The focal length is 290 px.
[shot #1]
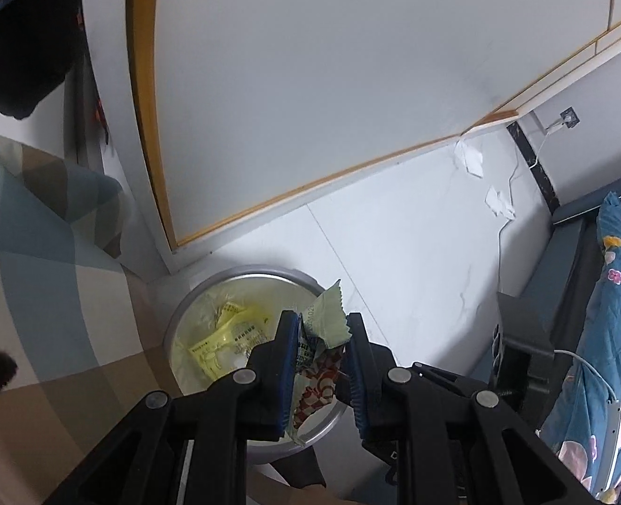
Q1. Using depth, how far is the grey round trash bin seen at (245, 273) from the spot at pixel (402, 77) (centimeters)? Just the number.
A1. 25.2

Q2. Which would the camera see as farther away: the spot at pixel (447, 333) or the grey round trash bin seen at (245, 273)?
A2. spot at pixel (447, 333)

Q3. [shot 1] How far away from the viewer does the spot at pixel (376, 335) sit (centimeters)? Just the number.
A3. 57.2

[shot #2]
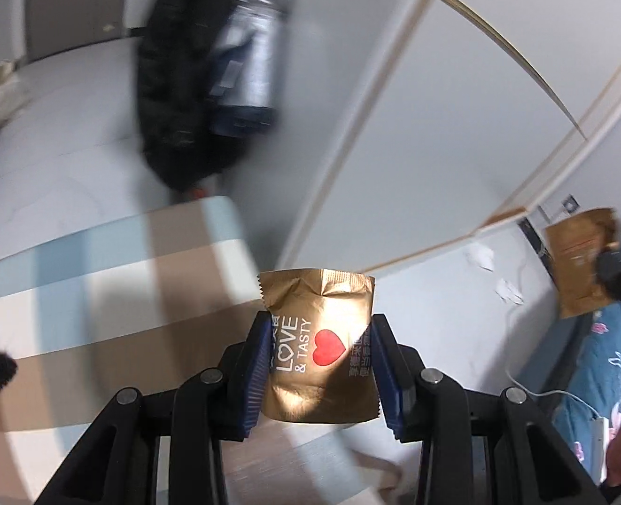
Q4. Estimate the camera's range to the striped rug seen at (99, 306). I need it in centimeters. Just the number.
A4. 19.0

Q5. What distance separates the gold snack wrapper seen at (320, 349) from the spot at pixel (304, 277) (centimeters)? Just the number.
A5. 2.9

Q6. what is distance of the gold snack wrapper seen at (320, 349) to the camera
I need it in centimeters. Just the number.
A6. 10.7

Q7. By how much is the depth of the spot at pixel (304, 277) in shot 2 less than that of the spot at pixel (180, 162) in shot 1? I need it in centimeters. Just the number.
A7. 7.5

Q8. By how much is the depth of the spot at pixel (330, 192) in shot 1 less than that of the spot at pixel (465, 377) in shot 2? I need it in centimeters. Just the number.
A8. 12.2

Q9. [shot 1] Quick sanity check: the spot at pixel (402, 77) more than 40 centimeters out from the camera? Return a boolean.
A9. False

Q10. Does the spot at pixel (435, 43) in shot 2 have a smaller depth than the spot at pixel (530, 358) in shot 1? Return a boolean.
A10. False

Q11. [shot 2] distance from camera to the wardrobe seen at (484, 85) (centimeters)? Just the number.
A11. 24.3

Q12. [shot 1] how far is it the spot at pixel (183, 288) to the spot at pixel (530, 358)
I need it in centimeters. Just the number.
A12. 48.2

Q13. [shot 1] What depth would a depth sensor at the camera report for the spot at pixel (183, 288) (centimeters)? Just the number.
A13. 46.0

